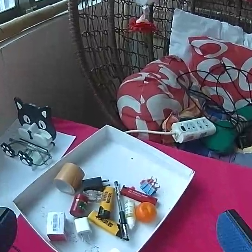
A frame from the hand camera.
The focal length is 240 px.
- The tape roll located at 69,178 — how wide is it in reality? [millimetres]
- 52 millimetres
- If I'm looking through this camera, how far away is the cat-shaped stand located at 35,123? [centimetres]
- 58.0 centimetres
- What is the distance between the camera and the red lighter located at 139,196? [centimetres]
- 49.2 centimetres
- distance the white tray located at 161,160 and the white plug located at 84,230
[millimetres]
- 239 millimetres
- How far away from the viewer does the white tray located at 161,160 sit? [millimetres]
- 551 millimetres
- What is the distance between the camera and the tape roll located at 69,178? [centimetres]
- 48.1 centimetres
